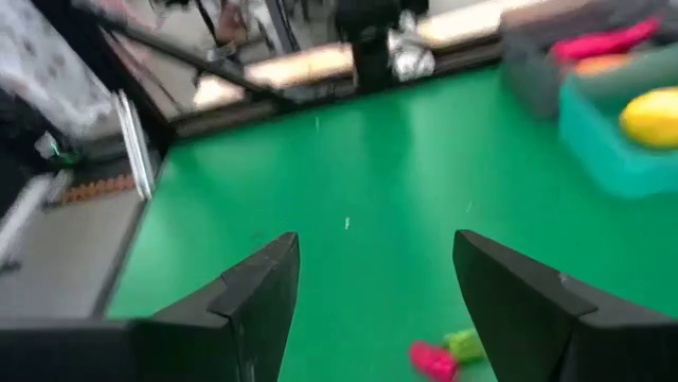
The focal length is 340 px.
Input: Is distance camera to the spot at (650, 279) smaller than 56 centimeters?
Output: yes
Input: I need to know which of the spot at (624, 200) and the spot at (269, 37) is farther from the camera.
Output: the spot at (269, 37)
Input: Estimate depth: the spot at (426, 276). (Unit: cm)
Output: 32.7 centimeters
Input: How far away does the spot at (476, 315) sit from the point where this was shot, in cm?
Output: 9.0 centimeters
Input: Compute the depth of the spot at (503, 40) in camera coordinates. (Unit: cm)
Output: 44.8 centimeters
